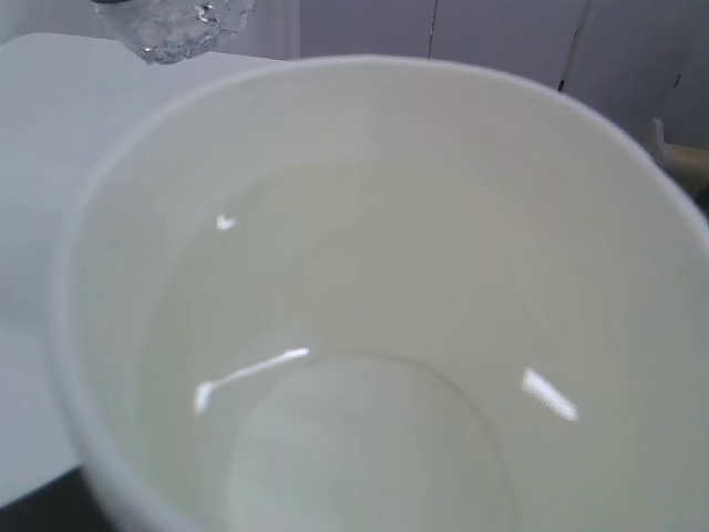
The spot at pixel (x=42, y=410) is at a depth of 0.245 m.
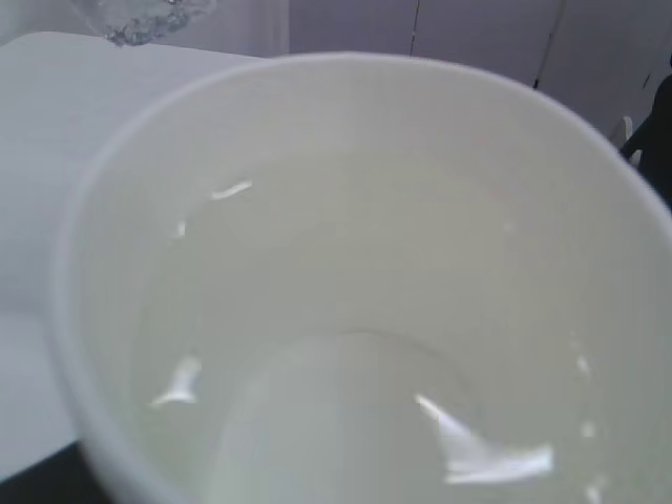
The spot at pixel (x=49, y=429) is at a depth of 0.230 m.
